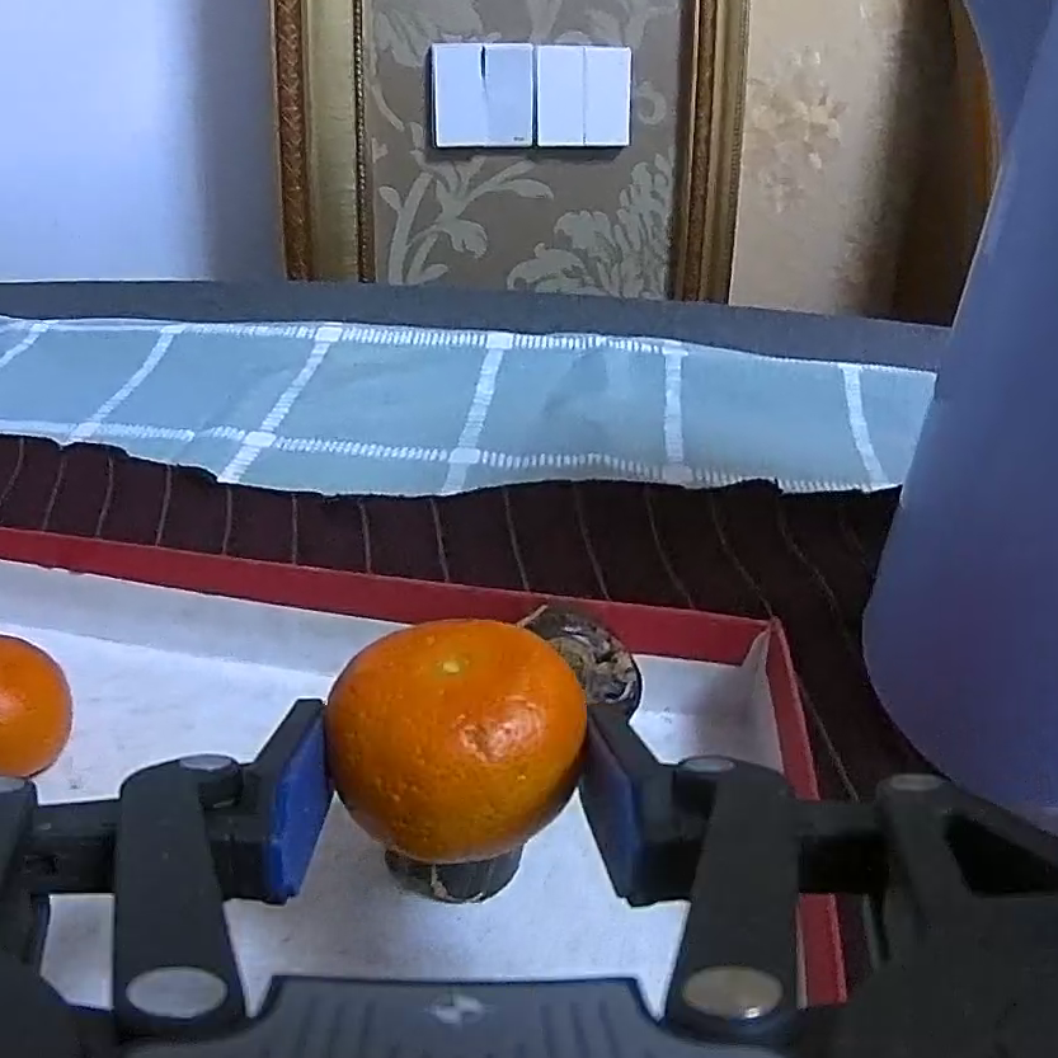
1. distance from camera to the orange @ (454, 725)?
126 mm
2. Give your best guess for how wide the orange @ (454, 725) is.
36 mm
